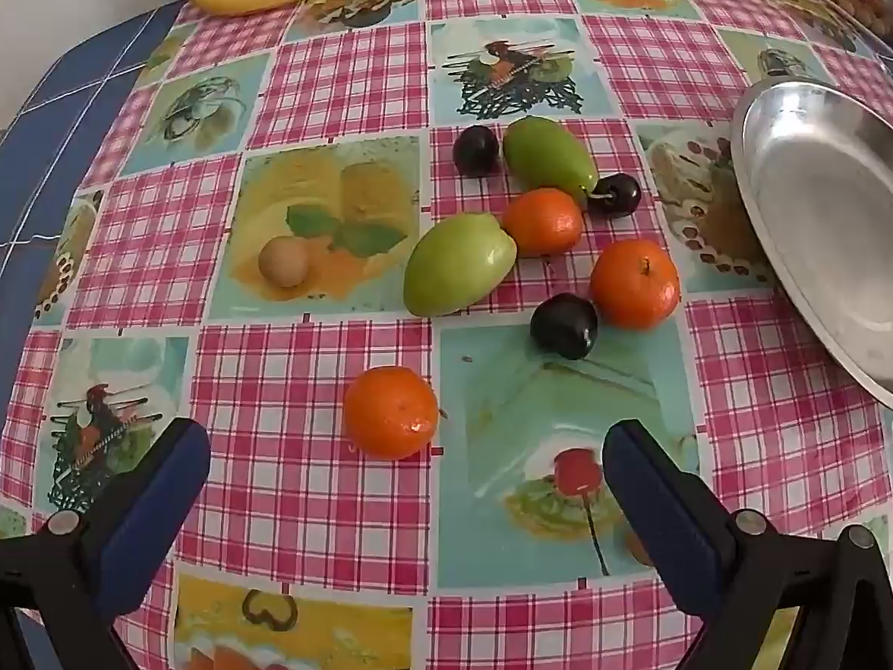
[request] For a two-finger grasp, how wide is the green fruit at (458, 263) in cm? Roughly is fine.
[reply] 4cm.
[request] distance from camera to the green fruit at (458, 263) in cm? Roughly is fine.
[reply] 19cm.
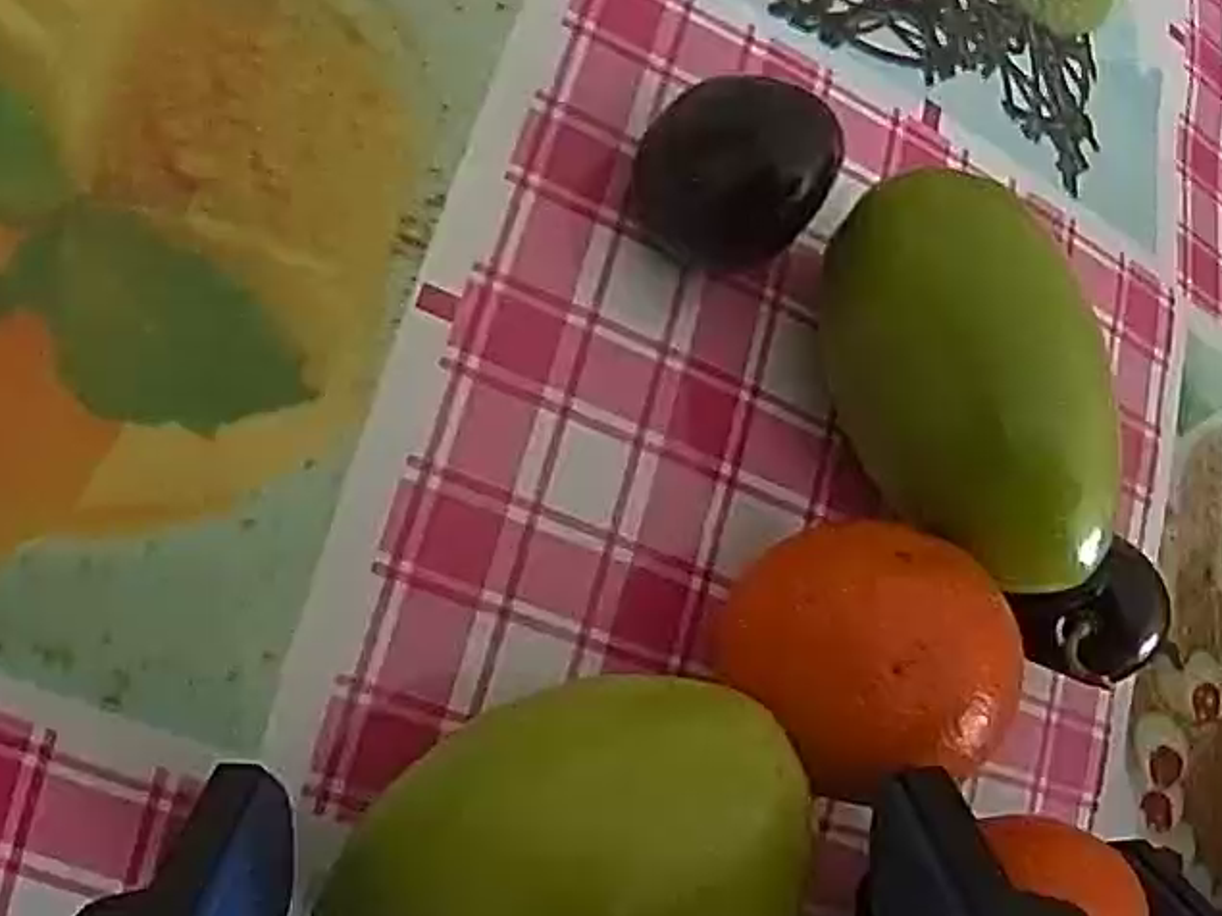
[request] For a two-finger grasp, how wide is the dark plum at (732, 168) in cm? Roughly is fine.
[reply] 2cm.
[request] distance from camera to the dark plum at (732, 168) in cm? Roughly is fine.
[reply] 14cm.
